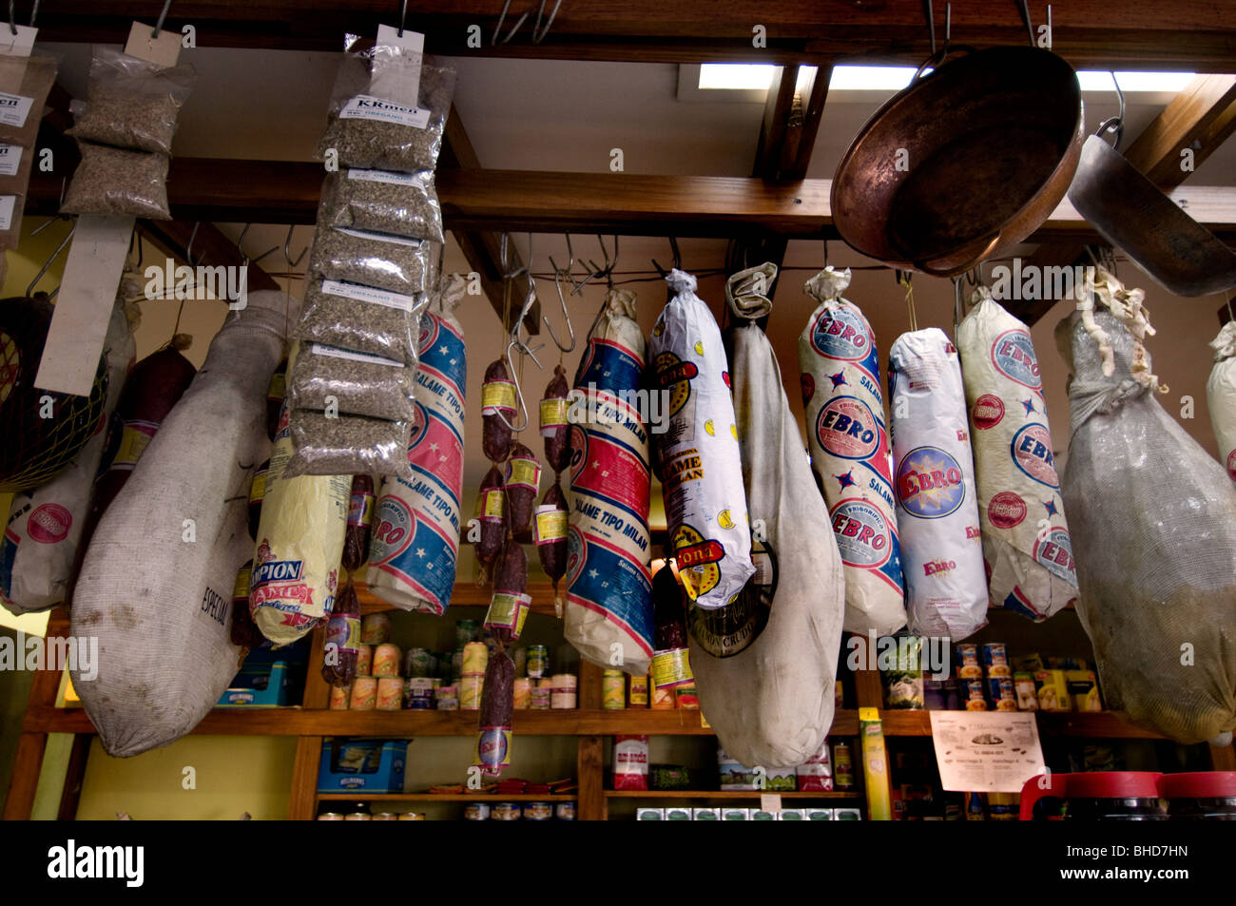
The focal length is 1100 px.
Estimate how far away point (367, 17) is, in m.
1.393
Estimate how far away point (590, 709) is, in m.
3.036
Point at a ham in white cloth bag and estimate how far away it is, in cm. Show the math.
Position in the image: (789, 580)
Opposite edges: (766, 264), (774, 765)
Span in the image = √((774 - 766)² + (765 - 264)²) = 501 px
Real span ≈ 68.0 cm
Depth = focal length × real span / span in the image = 1100 × 68.0 / 501 = 149.3 cm
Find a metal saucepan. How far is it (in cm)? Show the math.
Position in the image: (960, 161)
Opposite edges: (852, 245), (1074, 74)
Span in the image = √((1074 - 852)² + (245 - 74)²) = 280 px
Real span ≈ 37.1 cm
Depth = focal length × real span / span in the image = 1100 × 37.1 / 280 = 145.8 cm
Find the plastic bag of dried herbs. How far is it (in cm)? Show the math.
Position in the image: (387, 109)
Opposite edges: (342, 165), (428, 57)
Span in the image = √((428 - 342)² + (165 - 57)²) = 138 px
Real span ≈ 17.3 cm
Depth = focal length × real span / span in the image = 1100 × 17.3 / 138 = 137.9 cm
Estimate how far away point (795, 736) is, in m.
1.436
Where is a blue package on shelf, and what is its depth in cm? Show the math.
Position in the image: (362, 765)
Opposite edges: (318, 769), (406, 761)
Span in the image = √((406 - 318)² + (769 - 761)²) = 88 px
Real span ≈ 24.7 cm
Depth = focal length × real span / span in the image = 1100 × 24.7 / 88 = 308.8 cm
